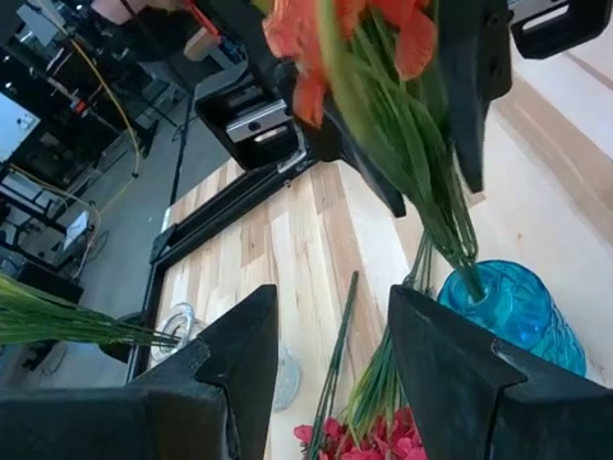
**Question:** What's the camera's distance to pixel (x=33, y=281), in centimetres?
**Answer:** Pixel (x=33, y=281) sits about 310.2 centimetres away.

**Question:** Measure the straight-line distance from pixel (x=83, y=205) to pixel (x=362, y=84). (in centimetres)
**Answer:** 501.6 centimetres

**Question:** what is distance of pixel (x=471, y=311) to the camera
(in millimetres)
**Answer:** Somewhere near 213 millimetres.

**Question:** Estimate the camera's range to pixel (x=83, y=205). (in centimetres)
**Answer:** Around 449.1 centimetres.

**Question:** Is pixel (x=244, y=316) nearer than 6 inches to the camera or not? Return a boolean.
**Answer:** true

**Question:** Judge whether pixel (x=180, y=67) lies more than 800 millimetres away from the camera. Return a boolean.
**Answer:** true

